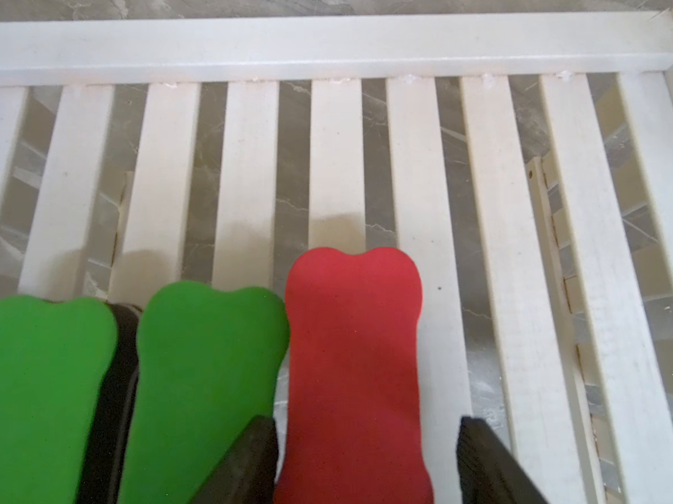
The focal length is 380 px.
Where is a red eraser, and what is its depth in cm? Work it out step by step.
Position in the image: (352, 491)
Endpoints: (288, 407), (419, 407)
Size in pixels = 419 - 288 = 131 px
Physical size: about 3.2 cm
Distance = focal length * physical size / size in pixels = 380 * 3.2 / 131 = 9.3 cm
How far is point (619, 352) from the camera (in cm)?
12.1
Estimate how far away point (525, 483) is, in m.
0.071
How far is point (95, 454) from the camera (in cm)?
9.3
